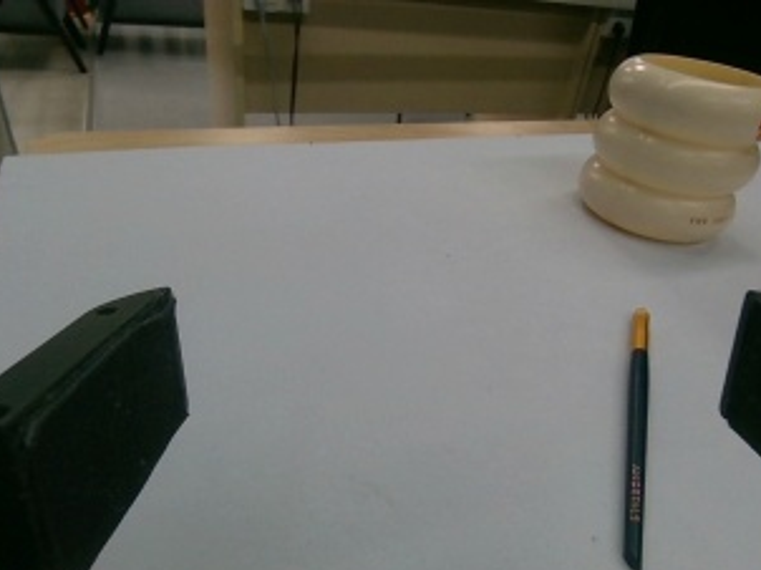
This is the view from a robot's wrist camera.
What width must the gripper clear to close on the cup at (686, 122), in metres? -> I'd put it at 0.098 metres.
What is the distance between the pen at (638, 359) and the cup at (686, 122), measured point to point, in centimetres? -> That's roughly 15.7 centimetres.
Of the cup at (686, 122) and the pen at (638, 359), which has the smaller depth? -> The pen is nearer.
